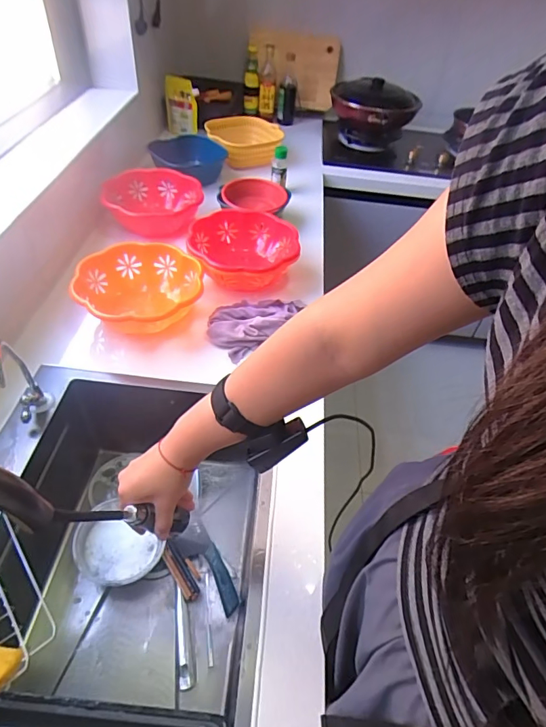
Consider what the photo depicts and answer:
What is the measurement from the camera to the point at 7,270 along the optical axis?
0.83 m

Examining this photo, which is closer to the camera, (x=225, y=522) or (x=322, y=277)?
(x=225, y=522)

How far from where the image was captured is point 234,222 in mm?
1053

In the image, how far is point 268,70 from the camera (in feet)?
5.21

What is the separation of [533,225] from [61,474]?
927 mm

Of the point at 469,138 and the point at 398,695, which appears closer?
the point at 469,138

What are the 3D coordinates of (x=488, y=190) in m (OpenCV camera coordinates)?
(0.111, -0.089, 0.227)

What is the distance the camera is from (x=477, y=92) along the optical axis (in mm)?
1670

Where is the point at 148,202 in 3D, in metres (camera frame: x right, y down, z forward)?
(-0.334, -0.430, 1.176)

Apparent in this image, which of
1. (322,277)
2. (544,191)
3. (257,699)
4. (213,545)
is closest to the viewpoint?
(544,191)

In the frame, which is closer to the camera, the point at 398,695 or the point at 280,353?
the point at 398,695

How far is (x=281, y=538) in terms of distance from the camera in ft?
2.06

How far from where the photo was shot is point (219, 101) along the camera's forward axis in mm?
1694

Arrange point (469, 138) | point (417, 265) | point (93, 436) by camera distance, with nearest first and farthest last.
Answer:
point (469, 138)
point (417, 265)
point (93, 436)

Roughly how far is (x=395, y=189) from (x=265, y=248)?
744mm

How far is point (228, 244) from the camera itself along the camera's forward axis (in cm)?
107.1

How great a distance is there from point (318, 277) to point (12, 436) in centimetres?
71.6

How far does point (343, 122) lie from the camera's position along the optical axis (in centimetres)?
158.8

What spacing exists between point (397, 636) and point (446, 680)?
48mm

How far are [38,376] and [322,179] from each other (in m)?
1.09

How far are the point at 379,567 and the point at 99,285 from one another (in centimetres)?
77.8

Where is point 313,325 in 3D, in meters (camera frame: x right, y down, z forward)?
(0.035, -0.032, 0.373)

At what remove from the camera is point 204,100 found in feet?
5.44
